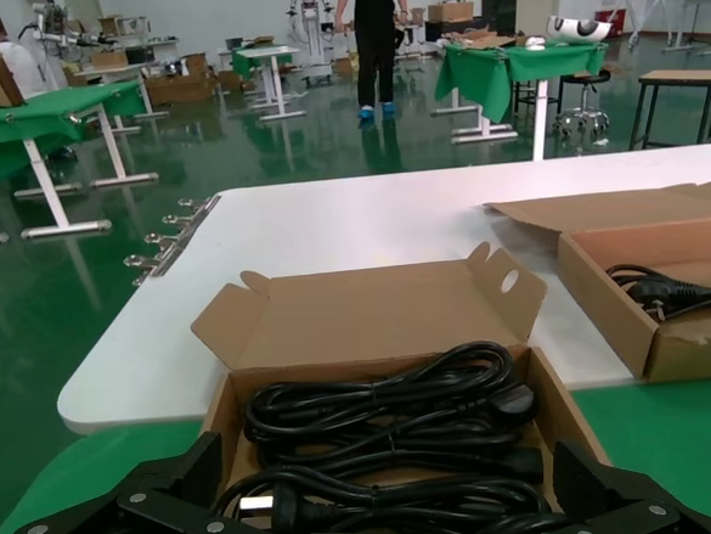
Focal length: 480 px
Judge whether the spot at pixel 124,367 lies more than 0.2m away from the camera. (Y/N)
Y
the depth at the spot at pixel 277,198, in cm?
Estimated at 84.8cm.
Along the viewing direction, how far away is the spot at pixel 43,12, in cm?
457.2cm.
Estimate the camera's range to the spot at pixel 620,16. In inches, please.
It's about 232.3in away.
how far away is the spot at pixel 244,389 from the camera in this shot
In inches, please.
Somewhere near 14.9in.
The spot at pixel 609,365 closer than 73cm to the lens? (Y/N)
Y
